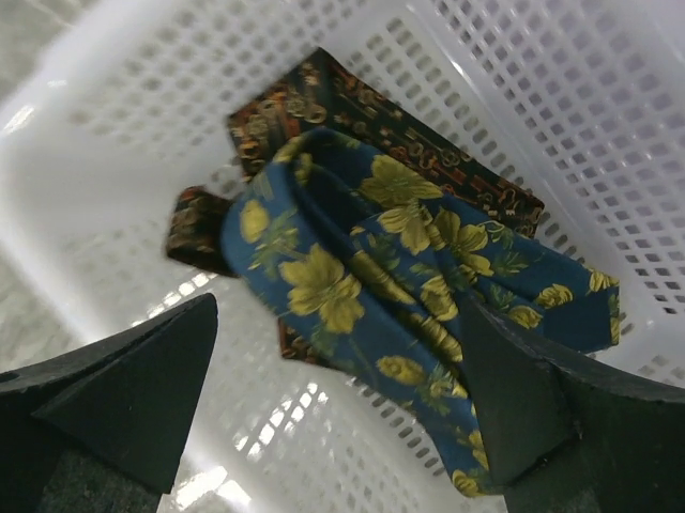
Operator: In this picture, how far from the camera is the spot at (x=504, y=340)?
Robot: About 104 mm from the camera.
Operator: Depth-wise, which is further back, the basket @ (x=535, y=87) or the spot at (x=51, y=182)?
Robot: That would be the basket @ (x=535, y=87).
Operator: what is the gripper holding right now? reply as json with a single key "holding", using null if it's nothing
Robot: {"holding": null}
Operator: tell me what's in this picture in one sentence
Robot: a gripper with two dark fingers is over a white plastic basket with holes in it, where a blue cloth with yellow flowers lies on top of a brown patterned one.
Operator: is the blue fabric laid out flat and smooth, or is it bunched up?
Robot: loosely bunched up
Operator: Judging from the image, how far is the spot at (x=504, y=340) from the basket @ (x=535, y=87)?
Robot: roughly 180 mm
